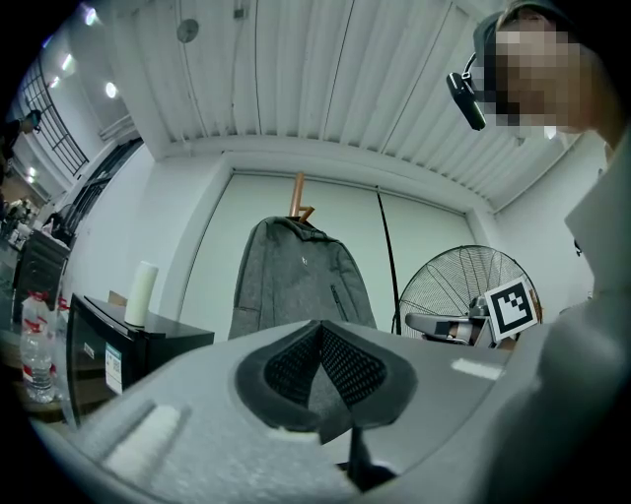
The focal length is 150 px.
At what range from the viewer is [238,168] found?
1.486 m

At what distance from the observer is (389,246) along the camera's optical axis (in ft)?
4.390

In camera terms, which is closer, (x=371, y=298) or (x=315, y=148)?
(x=371, y=298)

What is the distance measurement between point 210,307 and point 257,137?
1791 millimetres

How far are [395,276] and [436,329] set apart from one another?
3.957 ft

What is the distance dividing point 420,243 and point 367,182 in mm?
921

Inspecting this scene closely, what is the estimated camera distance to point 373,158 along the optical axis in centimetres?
149.2

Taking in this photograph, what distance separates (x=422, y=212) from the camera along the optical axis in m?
1.625

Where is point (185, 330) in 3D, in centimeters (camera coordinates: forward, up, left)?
(40.8, -29.4, 48.3)

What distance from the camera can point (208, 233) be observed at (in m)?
1.185

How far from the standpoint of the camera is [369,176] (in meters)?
1.548

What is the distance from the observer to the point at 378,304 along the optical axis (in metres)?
1.108

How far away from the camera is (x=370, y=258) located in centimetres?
126.6

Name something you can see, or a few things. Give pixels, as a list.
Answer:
- backpack [302,280]

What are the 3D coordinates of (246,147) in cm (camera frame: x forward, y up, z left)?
(135.9, 115.8, 76.5)

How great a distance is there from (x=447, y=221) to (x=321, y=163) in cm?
183.5

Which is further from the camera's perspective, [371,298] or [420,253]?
[420,253]
